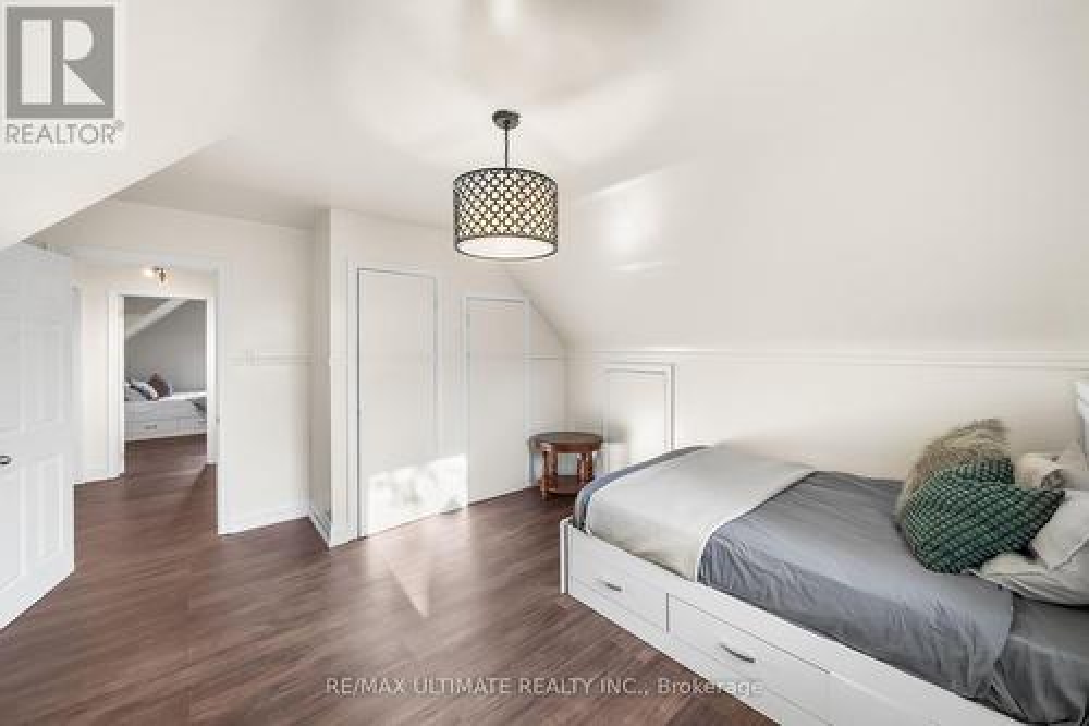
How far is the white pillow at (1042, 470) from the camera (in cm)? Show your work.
Edge pixels: (1014, 470), (1062, 470)
Real size ~ 16.8 cm
Apparent size = 1062 - 1014 = 48 px
Focal length ~ 430 px
Distance from the camera = focal length * real size / apparent size = 430 * 16.8 / 48 = 150.5 cm
